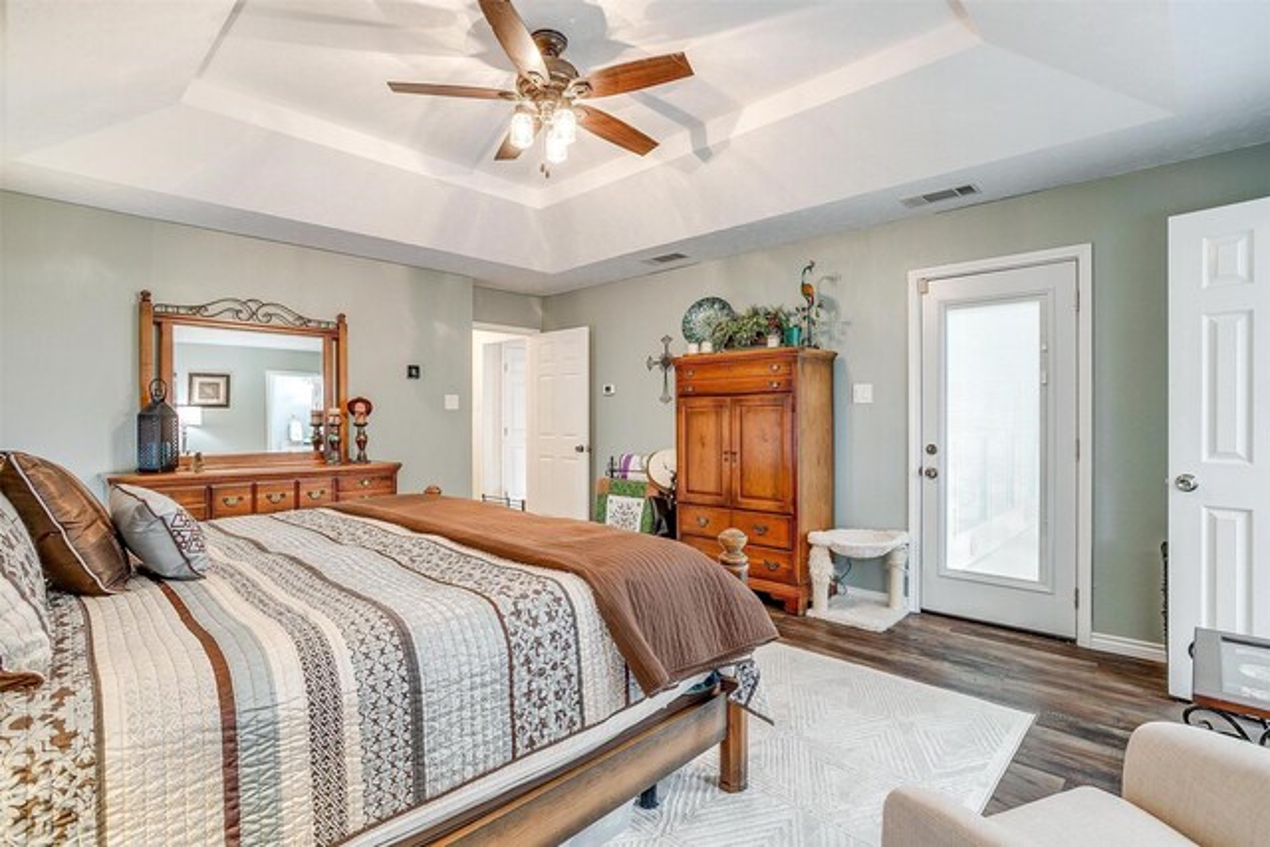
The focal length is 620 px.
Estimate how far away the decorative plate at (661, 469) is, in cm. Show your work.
Edge pixels: (662, 449), (662, 491)
Real span ≈ 33.5 cm
Span in pixels = 491 − 449 = 42 px
Distance = focal length × real span ÷ span in pixels = 620 × 33.5 ÷ 42 = 494.5 cm
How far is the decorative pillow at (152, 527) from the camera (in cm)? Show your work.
Edge pixels: (112, 486), (203, 576)
Real span ≈ 35.0 cm
Span in pixels = √((203 − 112)² + (576 − 486)²) = 128 px
Distance = focal length × real span ÷ span in pixels = 620 × 35.0 ÷ 128 = 169.5 cm
